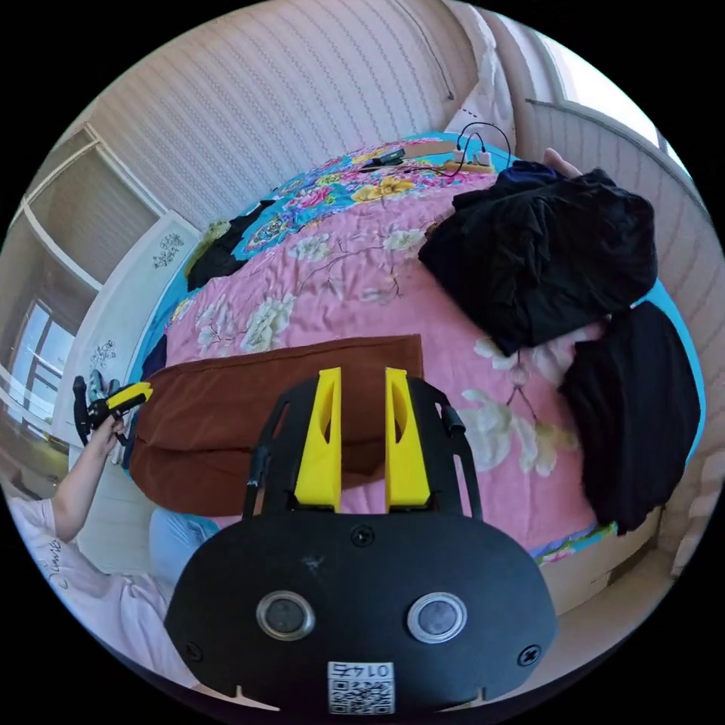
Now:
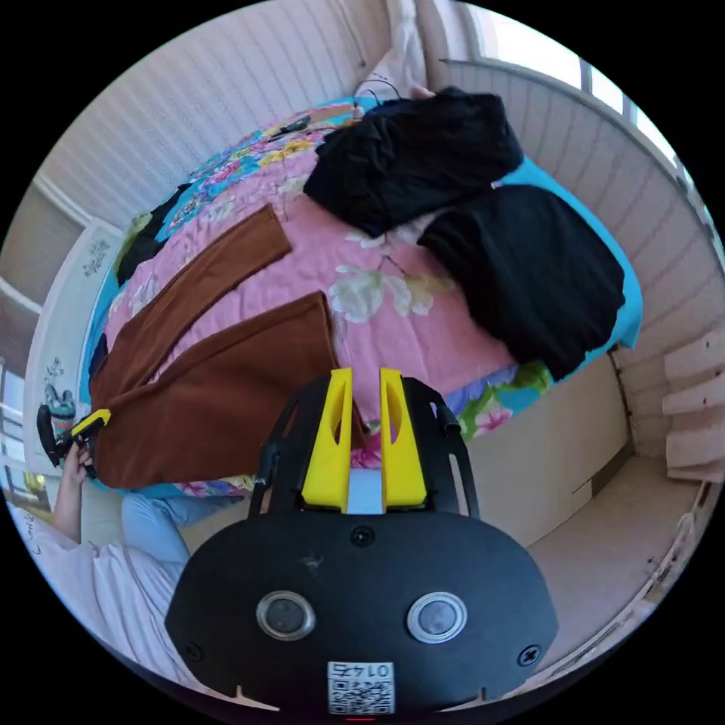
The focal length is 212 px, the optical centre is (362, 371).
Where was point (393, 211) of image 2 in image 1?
[536, 332]
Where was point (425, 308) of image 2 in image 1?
[548, 468]
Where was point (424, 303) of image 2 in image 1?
[547, 462]
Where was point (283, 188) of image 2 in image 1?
[389, 242]
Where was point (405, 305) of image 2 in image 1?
[530, 461]
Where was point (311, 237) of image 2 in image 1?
[431, 331]
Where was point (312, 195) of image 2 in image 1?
[430, 267]
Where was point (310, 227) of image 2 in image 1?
[429, 315]
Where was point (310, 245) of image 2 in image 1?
[431, 343]
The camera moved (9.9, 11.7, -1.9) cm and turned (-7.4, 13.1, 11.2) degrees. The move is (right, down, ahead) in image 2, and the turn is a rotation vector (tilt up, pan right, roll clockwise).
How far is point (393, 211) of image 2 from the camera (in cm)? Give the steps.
In image 1: (536, 332)
Lens distortion: too large to triangulate
Depth ≈ 24.9 cm
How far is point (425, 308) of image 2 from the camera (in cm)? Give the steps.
In image 1: (548, 468)
Lens distortion: too large to triangulate
Depth ≈ 23.6 cm
